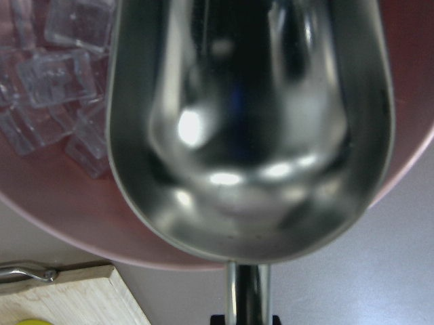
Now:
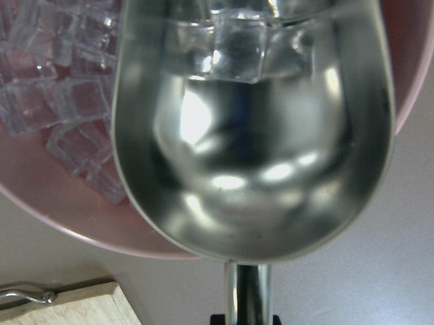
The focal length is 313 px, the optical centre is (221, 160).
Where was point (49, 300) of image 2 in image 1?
[51, 279]
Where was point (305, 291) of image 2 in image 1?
[288, 283]
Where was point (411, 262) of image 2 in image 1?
[389, 264]
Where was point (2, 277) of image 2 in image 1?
[7, 255]
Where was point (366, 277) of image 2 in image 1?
[345, 275]
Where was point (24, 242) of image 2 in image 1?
[28, 226]
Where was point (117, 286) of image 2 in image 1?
[114, 269]
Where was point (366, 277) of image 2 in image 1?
[345, 274]
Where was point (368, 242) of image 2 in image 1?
[350, 245]
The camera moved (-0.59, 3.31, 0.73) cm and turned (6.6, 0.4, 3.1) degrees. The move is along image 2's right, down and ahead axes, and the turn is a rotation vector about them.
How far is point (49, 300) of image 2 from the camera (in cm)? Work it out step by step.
Same point in image 1: (51, 279)
Lens distortion: small
Without the rotation = (51, 279) rotated by (-6.6, -0.4, -3.1) degrees = (47, 333)
Shift in y = 333 - 300 = 33 px
Pixels from centre = 333 - 160 = 173 px
Depth = (focal length * move down - pixels from centre * move ahead) / shift = (313 * 3.31 - 173 * 0.73) / 33 = (1036.03 - 126.29) / 33 = 909.74 / 33 = 27.6 cm
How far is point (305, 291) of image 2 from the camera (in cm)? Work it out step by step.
Same point in image 1: (288, 283)
Lens distortion: small
Without the rotation = (288, 283) rotated by (-6.6, -0.4, -3.1) degrees = (297, 322)
Shift in y = 322 - 291 = 31 px
Pixels from centre = 322 - 160 = 162 px
Depth = (focal length * move down - pixels from centre * move ahead) / shift = (313 * 3.31 - 162 * 0.73) / 31 = (1036.03 - 118.26) / 31 = 917.77 / 31 = 29.6 cm
